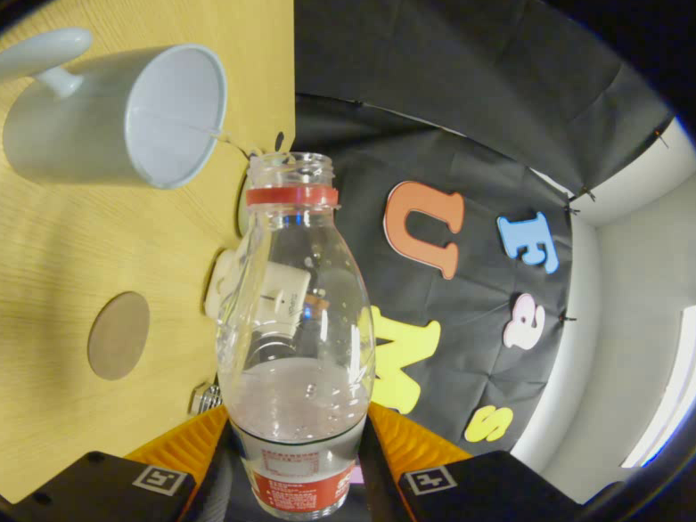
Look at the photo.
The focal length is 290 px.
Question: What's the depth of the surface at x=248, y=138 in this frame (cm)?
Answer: Maybe 49.6 centimetres.

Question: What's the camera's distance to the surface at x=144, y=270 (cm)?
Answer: The surface at x=144, y=270 sits about 28.9 centimetres away.

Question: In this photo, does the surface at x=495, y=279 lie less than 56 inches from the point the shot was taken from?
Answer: Yes.

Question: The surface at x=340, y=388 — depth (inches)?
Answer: 3.6 inches.

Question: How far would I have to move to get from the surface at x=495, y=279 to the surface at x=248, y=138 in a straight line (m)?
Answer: It comes to 0.978 metres.

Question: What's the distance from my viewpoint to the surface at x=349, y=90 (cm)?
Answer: Somewhere near 88.8 centimetres.

